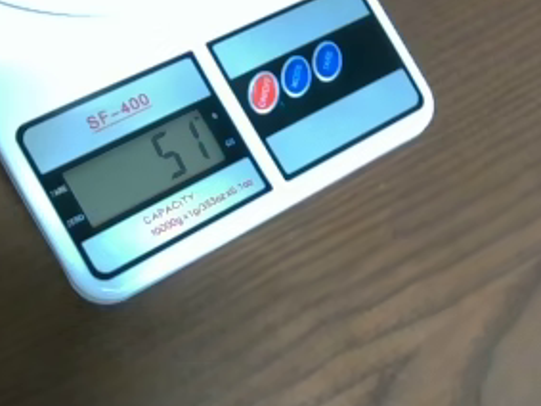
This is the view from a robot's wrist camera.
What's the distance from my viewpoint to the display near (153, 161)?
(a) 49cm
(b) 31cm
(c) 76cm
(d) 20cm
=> (d) 20cm
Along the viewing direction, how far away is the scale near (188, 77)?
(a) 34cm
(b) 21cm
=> (b) 21cm
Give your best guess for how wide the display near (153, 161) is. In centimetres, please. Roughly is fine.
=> 2cm
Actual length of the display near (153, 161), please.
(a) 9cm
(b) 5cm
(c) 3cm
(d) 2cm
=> (b) 5cm
